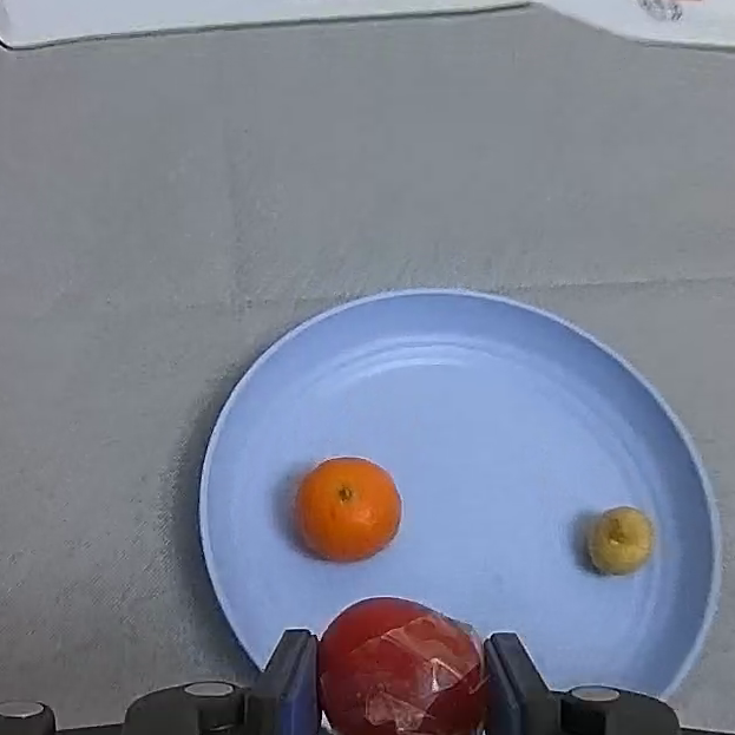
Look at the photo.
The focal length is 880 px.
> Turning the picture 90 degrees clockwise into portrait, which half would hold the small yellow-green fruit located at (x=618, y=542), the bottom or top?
bottom
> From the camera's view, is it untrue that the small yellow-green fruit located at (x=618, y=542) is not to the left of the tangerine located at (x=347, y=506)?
no
